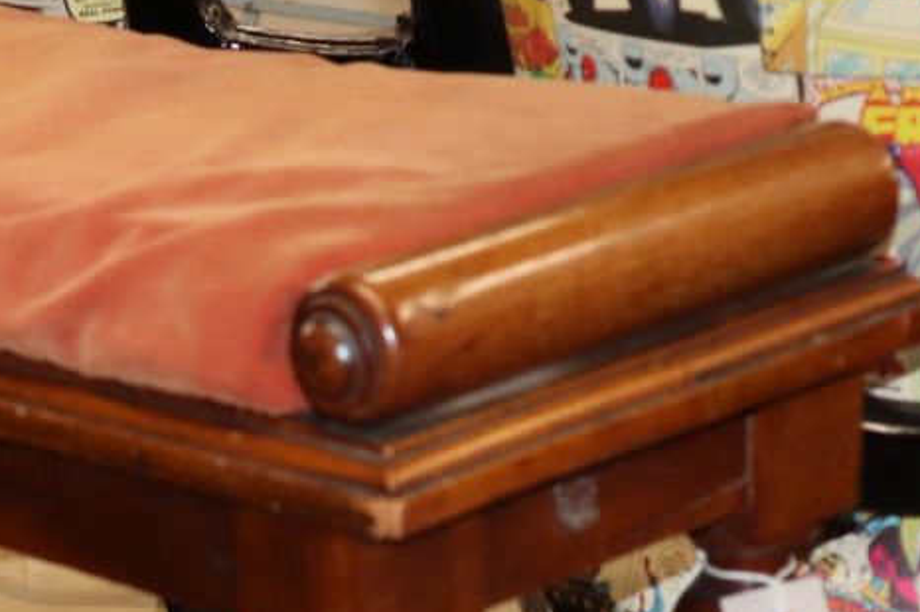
Would a ruler show the wooden scroll end at (x=595, y=271) as wider than 0.071 feet?
Answer: Yes
Work out how far the mahogany bench frame at (x=156, y=518) is from the camera's viewpoint. Give it in feet. Round it. Leave out the unit.
Answer: 6
